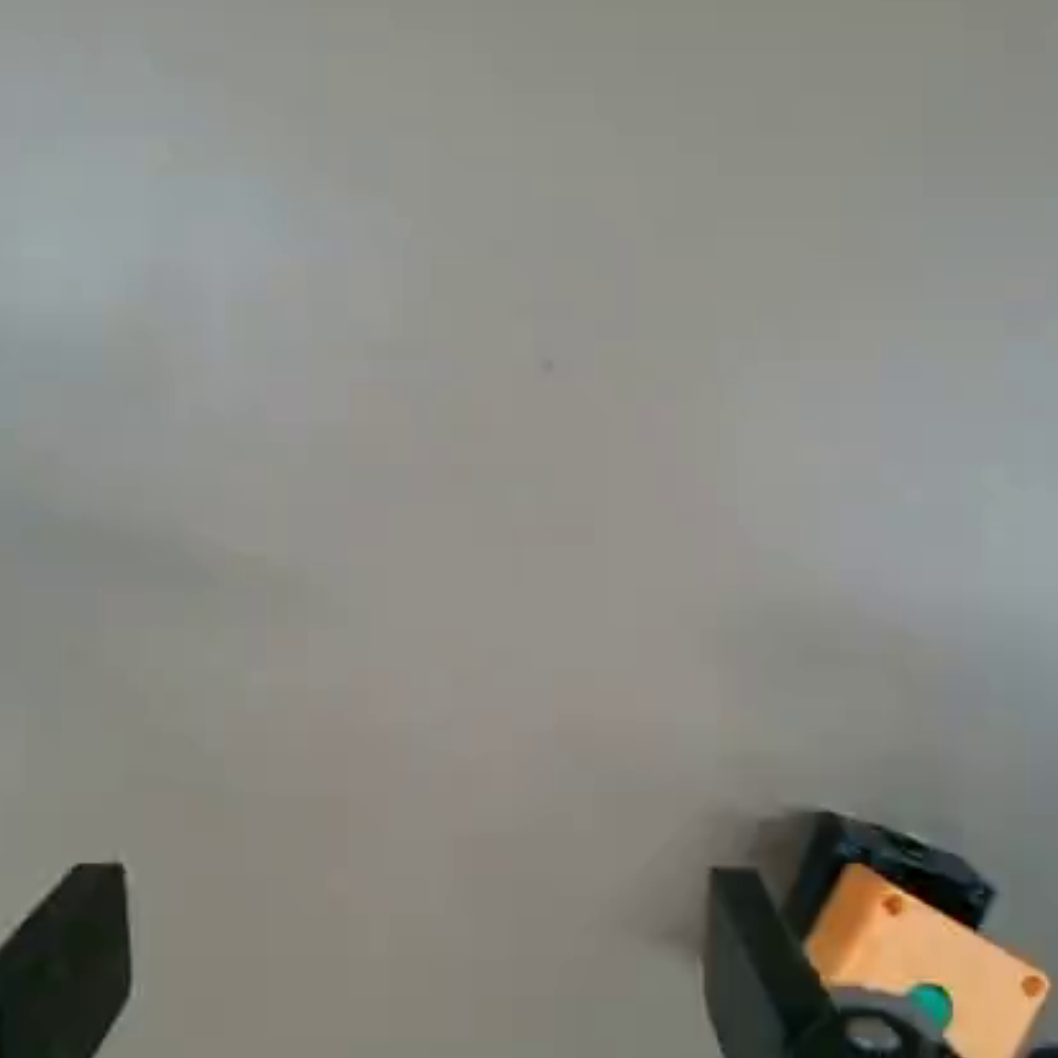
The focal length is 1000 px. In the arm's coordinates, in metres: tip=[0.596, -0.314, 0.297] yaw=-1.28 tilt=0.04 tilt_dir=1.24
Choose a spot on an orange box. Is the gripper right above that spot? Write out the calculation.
Orange box: at (885, 941)
Going straight down, the gripper lands at: (492, 605)
Gap right in the picture ≈ 0.154 m
Gap up in the picture ≈ -0.120 m
Picture right, in the arm's axes = (cos(yaw), sin(yaw)) = (cos(-1.28), sin(-1.28)) = (0.287, -0.958)
Picture up, in the arm's axes = (-sin(yaw), cos(yaw)) = (0.958, 0.287)
Move = gap right × picture right + gap up × picture up = 0.154 × (0.287, -0.958) + (-0.120) × (0.958, 0.287) = (-0.071, -0.182) m
Target = tip + move = (0.596, -0.314) + (-0.071, -0.182) = (0.525, -0.496) m
Distance to move = √((-0.071)² + (-0.182)²) = 0.195 m
Lined up (within 0.02 m)? 0.195 ≥ 0.02, so no
